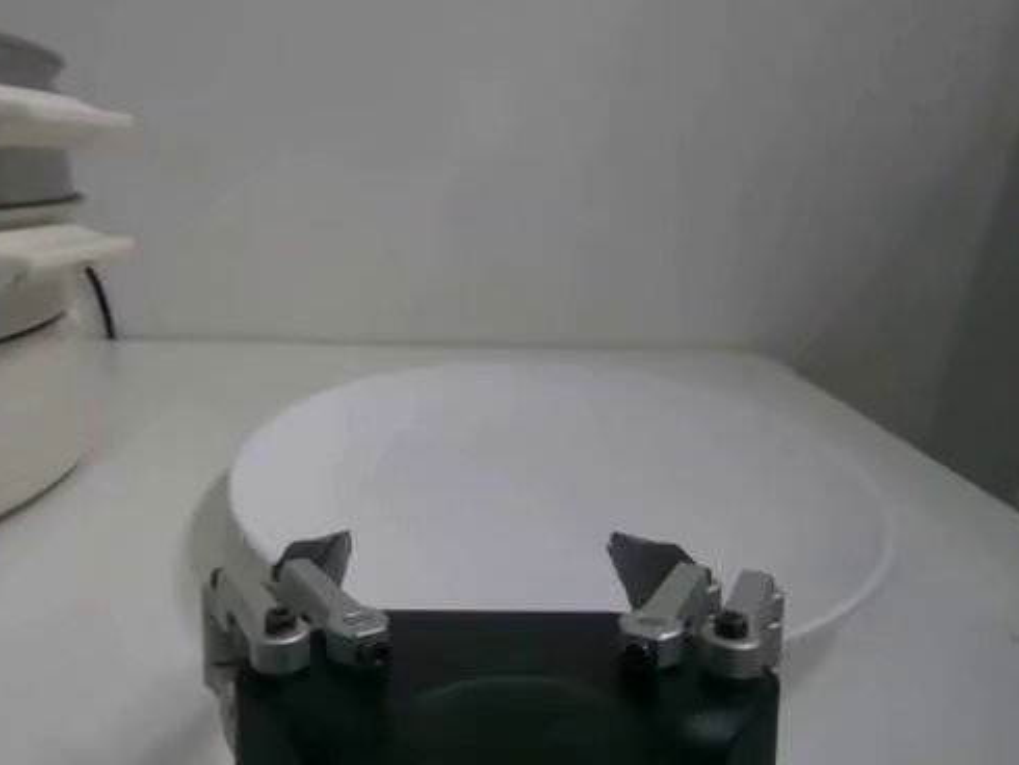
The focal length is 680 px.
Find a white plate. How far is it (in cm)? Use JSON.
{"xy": [481, 466], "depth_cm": 40.5}
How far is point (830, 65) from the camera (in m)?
0.584
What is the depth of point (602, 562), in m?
0.310
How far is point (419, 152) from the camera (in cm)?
60.8
